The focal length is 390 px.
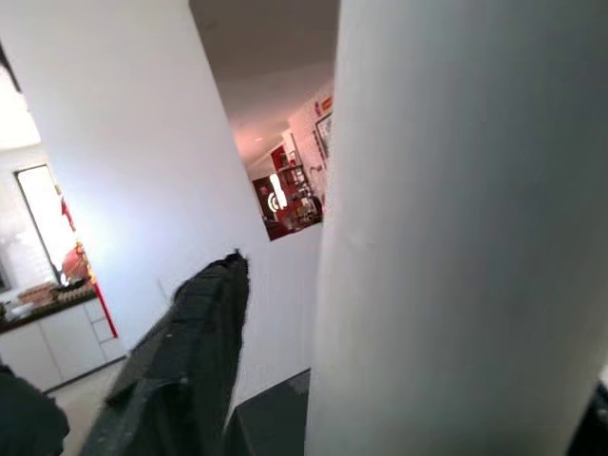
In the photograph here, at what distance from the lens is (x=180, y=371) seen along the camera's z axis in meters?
0.06

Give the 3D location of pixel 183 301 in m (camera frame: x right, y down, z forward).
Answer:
(-0.024, 0.015, 0.078)

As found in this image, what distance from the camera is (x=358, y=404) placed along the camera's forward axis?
0.06m

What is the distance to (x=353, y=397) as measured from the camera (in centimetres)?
6.2

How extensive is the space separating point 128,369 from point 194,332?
0.040ft

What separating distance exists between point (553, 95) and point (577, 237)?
1.6cm

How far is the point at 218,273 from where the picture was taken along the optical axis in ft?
0.29

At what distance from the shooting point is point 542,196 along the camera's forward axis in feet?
0.13

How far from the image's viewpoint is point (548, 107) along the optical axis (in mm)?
37

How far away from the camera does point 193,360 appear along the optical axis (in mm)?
65

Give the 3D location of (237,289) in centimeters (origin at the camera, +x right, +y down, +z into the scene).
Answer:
(-1.6, 1.5, 9.1)

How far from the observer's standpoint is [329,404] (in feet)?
0.22

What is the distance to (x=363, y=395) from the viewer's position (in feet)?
0.20

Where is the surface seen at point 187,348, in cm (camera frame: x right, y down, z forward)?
(-2.0, 2.1, 6.7)

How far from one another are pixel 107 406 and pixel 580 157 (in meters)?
0.07
